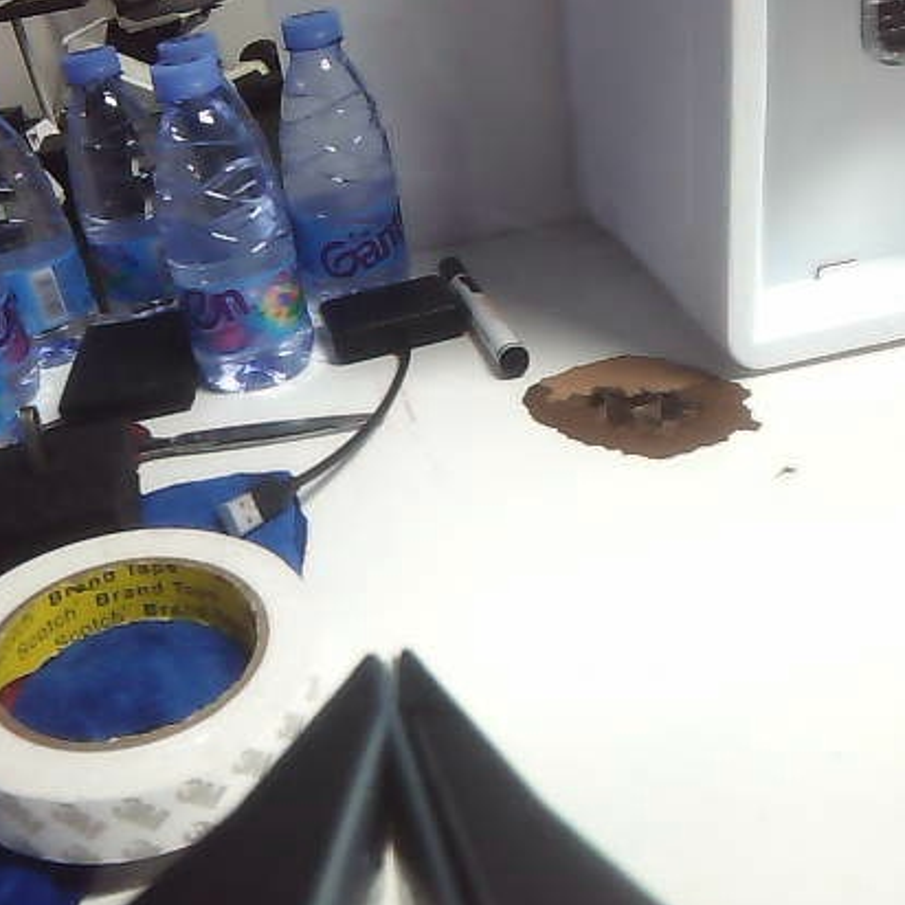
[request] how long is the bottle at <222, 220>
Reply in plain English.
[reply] Judging from the image, the bottle at <222, 220> is about 164 mm long.
